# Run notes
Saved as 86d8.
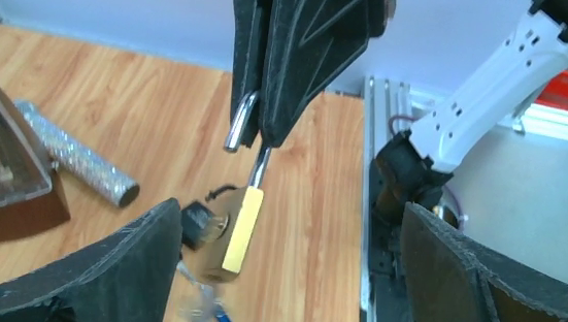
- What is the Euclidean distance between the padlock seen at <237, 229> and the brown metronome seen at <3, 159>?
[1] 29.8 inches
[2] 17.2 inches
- 2
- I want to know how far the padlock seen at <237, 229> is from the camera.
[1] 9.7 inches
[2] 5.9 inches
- 2
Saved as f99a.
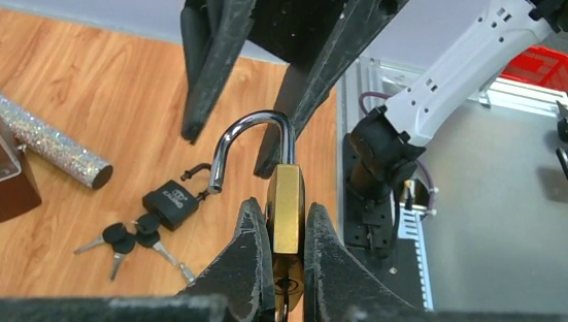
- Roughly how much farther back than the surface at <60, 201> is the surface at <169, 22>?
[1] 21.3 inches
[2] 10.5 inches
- 2
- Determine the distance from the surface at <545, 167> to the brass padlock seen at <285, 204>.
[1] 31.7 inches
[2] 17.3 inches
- 1
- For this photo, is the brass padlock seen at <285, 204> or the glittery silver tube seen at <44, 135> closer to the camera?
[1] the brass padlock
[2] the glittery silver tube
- 1
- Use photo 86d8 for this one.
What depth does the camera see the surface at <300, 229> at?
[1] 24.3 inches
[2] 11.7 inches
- 1
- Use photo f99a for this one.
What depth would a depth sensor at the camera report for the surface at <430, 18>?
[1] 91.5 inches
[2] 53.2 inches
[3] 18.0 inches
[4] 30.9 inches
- 4
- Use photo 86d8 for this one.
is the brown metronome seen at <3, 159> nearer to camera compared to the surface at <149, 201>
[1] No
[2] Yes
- 2
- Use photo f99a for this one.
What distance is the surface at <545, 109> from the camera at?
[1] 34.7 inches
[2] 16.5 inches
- 1
